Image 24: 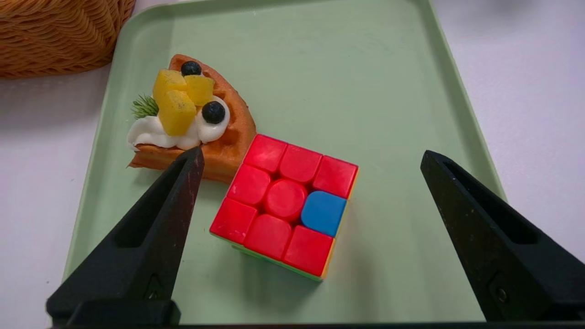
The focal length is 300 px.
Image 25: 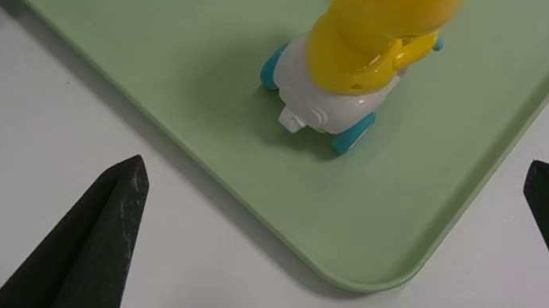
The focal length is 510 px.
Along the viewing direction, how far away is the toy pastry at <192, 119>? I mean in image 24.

Measured from the camera, the toy pastry at <192, 119> is 6.7 inches away.

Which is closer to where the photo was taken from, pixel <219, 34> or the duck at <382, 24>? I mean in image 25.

Comparing pixel <219, 34> and the duck at <382, 24>, the smaller distance from the camera belongs to the duck at <382, 24>.

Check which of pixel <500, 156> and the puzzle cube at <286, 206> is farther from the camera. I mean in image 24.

Of pixel <500, 156> and the puzzle cube at <286, 206>, the more remote from the camera is pixel <500, 156>.

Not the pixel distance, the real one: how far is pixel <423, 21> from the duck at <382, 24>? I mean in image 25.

Taking depth into account, pixel <423, 21> and the duck at <382, 24> are 0.6 inches apart.

